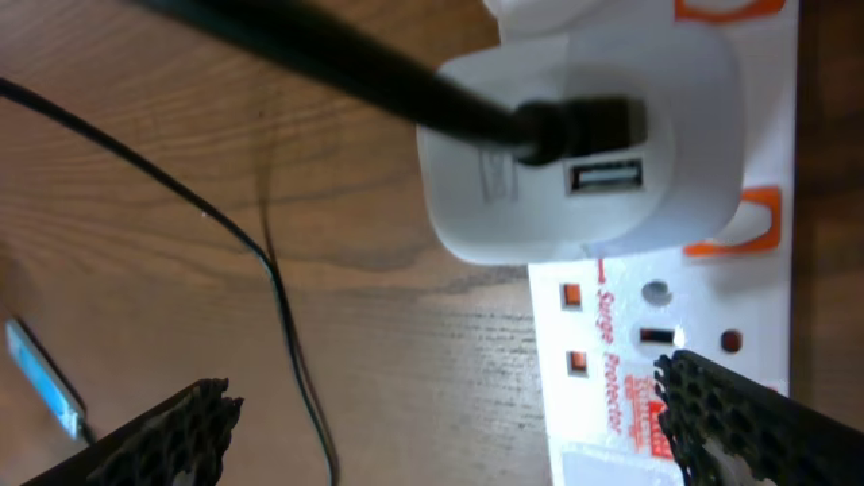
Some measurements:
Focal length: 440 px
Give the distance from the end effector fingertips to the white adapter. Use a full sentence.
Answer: The straight-line distance between the gripper tips and the white adapter is 60 mm.
